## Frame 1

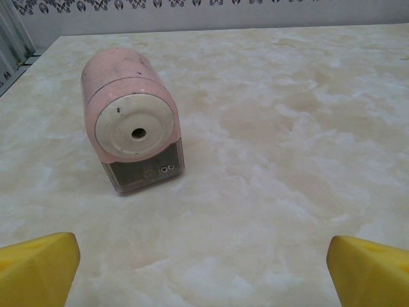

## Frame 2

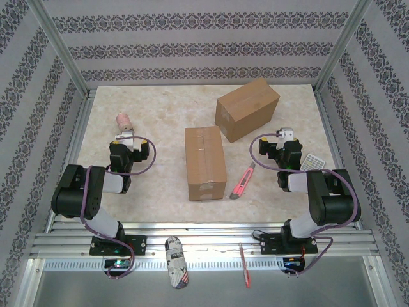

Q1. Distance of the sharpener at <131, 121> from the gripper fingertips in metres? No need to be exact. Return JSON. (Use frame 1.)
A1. {"estimate_m": 0.08}

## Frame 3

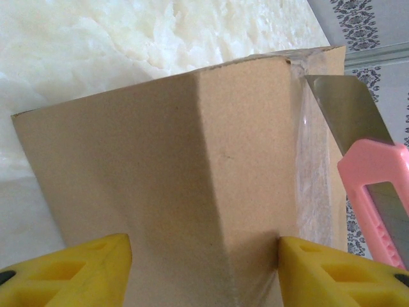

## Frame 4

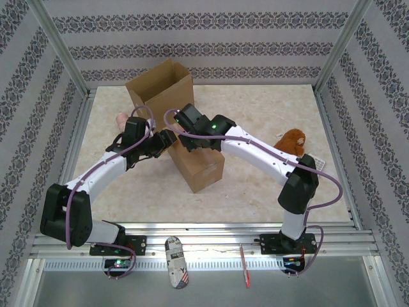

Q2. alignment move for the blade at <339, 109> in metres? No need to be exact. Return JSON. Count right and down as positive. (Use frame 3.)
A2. {"right_m": 0.05, "down_m": -0.05}

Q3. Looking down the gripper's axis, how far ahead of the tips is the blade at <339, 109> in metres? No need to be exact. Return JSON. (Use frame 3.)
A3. {"estimate_m": 0.03}

